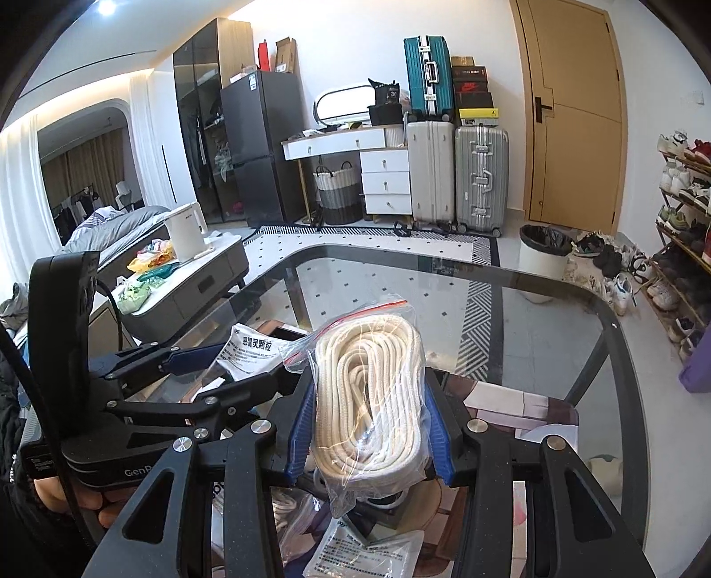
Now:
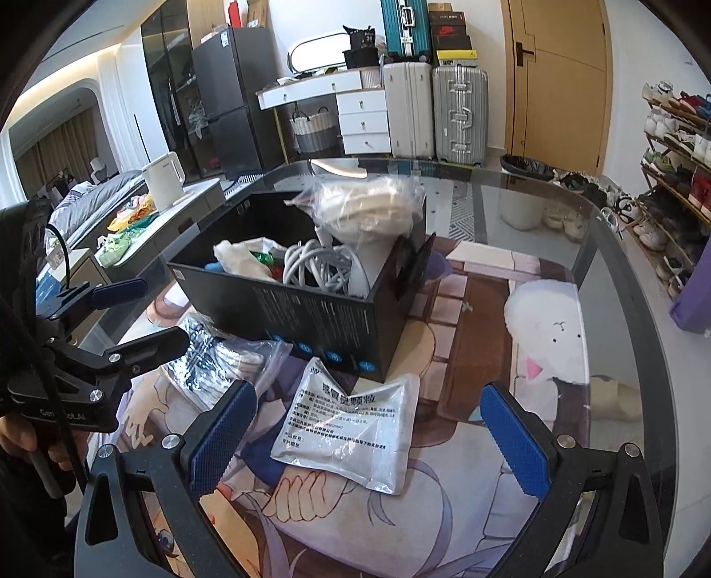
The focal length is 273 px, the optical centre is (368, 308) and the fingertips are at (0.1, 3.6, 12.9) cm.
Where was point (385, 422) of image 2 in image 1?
[395, 562]
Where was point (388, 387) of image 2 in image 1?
[398, 541]
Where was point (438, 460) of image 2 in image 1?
out of view
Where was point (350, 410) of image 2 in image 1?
[368, 551]
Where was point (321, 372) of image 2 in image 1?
[347, 525]
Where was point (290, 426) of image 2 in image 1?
[320, 559]
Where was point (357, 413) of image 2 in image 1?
[373, 553]
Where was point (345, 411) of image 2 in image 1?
[364, 551]
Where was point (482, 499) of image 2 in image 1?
out of view
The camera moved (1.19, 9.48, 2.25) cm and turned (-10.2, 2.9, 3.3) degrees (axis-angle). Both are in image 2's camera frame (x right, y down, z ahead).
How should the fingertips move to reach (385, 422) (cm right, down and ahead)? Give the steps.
Same point in image 1: (395, 562)
Lens distortion: too large to triangulate
Depth by eye ~ 14.2 cm
Right of the camera ~ 0.9 cm
Down from the camera ~ 6.3 cm
Offset = (right, down, depth) - fingertips = (0.9, 6.3, 14.2) - (0.1, 3.6, 12.9) = (0.8, 2.7, 1.3) cm
Would the fingertips close on that exact spot? no
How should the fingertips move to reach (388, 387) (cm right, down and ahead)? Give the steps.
Same point in image 1: (398, 541)
Lens distortion: too large to triangulate
Depth by eye ~ 14.8 cm
Right of the camera = (x - centre x) * depth / focal length = (388 - 368) * 14.8 / 273 = 1.1 cm
Down from the camera = (y - centre y) * depth / focal length = (387 - 308) * 14.8 / 273 = 4.3 cm
Offset = (right, down, depth) - fingertips = (1.1, 4.3, 14.8) - (0.1, 3.6, 12.9) = (1.0, 0.7, 1.9) cm
Would the fingertips close on that exact spot? no
